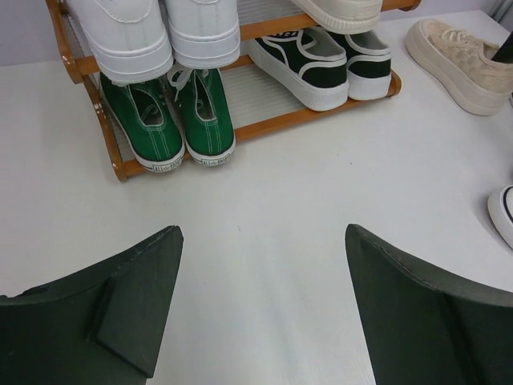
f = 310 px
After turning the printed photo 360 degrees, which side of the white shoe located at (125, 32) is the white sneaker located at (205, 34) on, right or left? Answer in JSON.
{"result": "right"}
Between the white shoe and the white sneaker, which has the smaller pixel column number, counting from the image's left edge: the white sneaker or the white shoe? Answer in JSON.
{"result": "the white shoe"}
